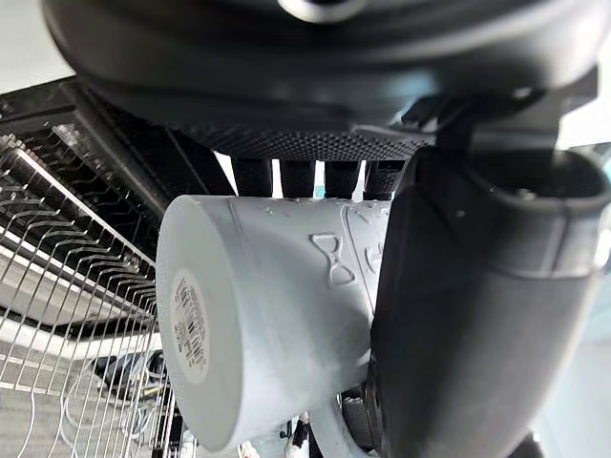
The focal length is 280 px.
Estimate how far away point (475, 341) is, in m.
0.050
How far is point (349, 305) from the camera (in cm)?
7.6
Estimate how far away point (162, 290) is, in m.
0.097
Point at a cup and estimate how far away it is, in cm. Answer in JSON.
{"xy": [278, 324], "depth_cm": 6.7}
